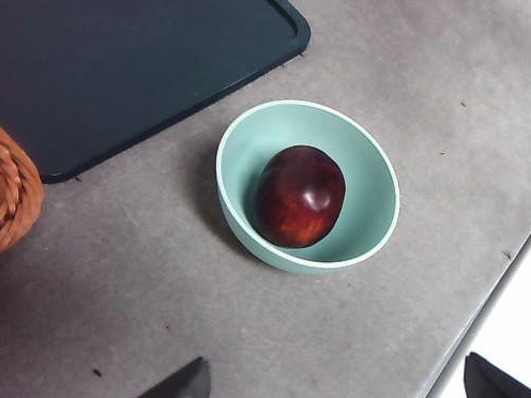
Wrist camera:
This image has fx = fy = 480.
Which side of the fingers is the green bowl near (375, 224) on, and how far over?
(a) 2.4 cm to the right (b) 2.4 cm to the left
a
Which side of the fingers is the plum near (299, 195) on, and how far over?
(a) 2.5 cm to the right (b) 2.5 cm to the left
b
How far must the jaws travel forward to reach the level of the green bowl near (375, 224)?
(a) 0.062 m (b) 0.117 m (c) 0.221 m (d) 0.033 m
c
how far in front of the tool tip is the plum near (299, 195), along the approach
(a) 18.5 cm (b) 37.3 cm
a
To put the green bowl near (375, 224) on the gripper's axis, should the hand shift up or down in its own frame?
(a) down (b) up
a
